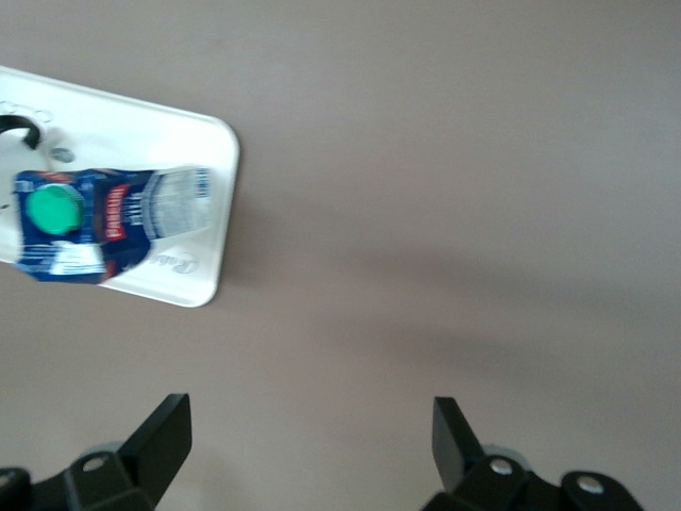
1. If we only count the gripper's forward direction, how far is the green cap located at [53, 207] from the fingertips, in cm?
12.0 cm
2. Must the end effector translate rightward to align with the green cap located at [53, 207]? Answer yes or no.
no
